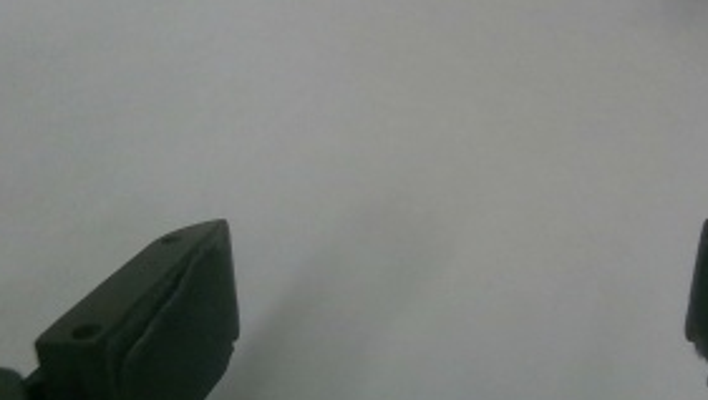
How far away does the spot at (x=336, y=28) sit from the point where this was shot? A rough figure will do.
19cm

How far away does the spot at (x=104, y=225) sit from the point where this was shot? A rough figure will do.
14cm

How far away does the spot at (x=658, y=227) sit from the point where this was shot? A rough figure will do.
19cm

How far away does the spot at (x=255, y=91) sit from the point where this was shot? A rough figure will do.
17cm

How far away does the spot at (x=89, y=338) sit from the point where this was shot? A rough figure will do.
6cm

How far away does the spot at (x=46, y=353) sit from the point where this was shot? A rough figure will do.
7cm

Depth to the spot at (x=94, y=101), please. A rough figure will do.
15cm

